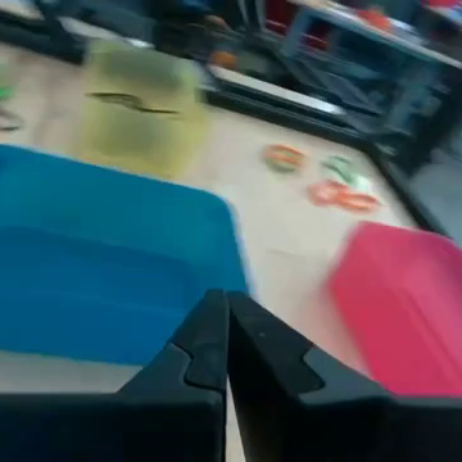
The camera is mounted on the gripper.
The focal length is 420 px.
**left or right of the gripper, the red rectangular plastic basket at pixel <427, 344>?**
right

**How far ahead of the fingertips, in the direction they point, is the blue basket at pixel <78, 250>? In centimeters, please. No need to be exact. Number only.**
21

**How much do I need to move up or down, in my own frame, to center the gripper on the red rectangular plastic basket at pixel <427, 344>? In centimeters, please. No need to be exact.**
down 12

**Which side would I find the blue basket at pixel <78, 250> on relative to my fingers, left or right?**
left

**if the hand moves 27 cm straight ahead, does it still fall short of the red rectangular plastic basket at pixel <427, 344>
Write 1 for yes and 0 for no.**
0

